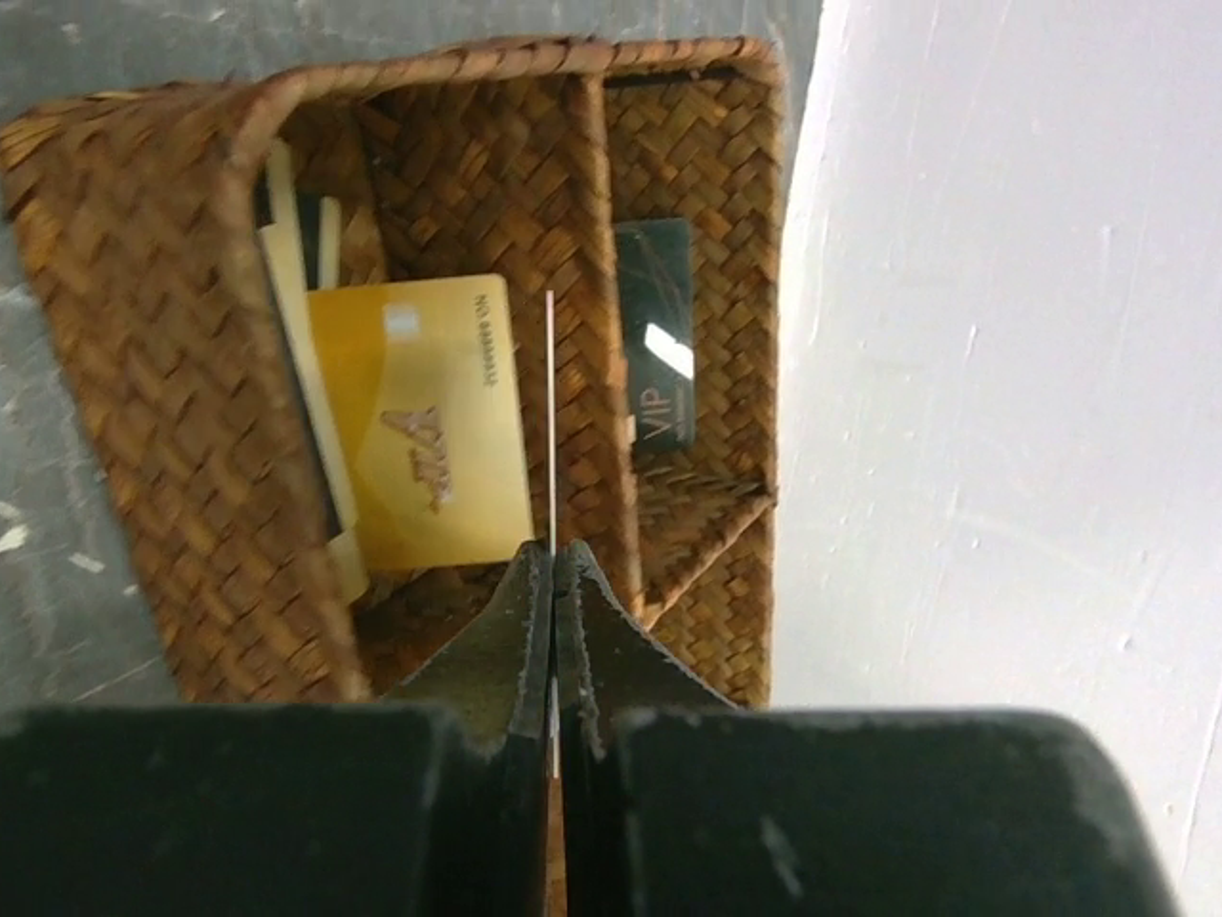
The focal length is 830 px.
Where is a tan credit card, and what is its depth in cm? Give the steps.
Pixel: (413, 339)
Opposite edges: (338, 433), (518, 413)
Size in the image = √((518 - 338)² + (433 - 413)²) = 181 px
Actual size ≈ 5.0 cm
Depth = focal length · actual size / size in the image = 830 · 5.0 / 181 = 22.9 cm
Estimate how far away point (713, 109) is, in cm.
25.6
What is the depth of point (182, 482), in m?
0.159
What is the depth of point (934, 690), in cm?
43.8
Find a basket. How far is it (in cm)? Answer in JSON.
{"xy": [497, 144], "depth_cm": 19.6}
